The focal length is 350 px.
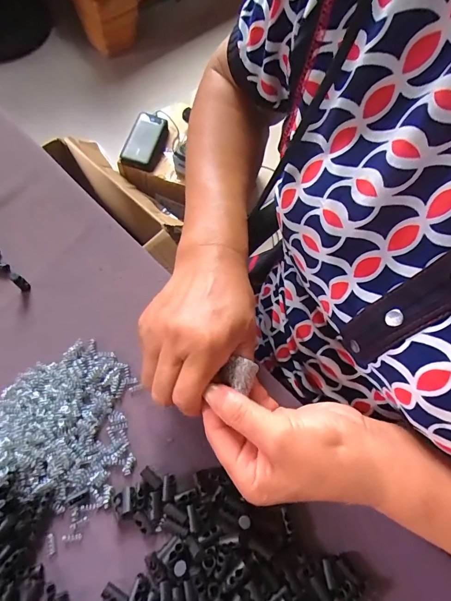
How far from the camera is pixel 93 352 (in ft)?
1.033

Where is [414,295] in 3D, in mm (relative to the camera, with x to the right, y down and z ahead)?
(111, -3, 209)

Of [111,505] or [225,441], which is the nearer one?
[225,441]

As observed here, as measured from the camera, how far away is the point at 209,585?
24.3cm

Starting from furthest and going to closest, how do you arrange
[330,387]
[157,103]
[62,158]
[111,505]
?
[157,103], [62,158], [330,387], [111,505]

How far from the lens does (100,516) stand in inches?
10.53

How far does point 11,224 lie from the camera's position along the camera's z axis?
365 mm

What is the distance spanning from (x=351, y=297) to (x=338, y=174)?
81mm

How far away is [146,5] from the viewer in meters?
1.303

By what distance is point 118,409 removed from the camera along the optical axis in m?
0.299

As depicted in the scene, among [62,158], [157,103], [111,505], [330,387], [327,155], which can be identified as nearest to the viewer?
[327,155]

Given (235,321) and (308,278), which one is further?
(308,278)

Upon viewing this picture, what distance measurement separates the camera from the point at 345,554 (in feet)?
0.876

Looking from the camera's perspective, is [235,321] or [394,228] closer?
[394,228]

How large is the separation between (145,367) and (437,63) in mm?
249

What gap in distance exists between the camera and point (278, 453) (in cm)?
20.3

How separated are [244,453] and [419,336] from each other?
0.128 meters

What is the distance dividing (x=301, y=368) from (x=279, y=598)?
17.6 centimetres

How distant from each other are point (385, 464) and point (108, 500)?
0.202 m

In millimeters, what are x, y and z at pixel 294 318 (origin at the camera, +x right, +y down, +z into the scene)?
(62, 17, 322)

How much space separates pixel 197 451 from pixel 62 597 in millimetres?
130

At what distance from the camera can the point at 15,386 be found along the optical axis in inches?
11.63

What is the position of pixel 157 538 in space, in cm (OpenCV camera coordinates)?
(-5.1, 17.9, 26.6)
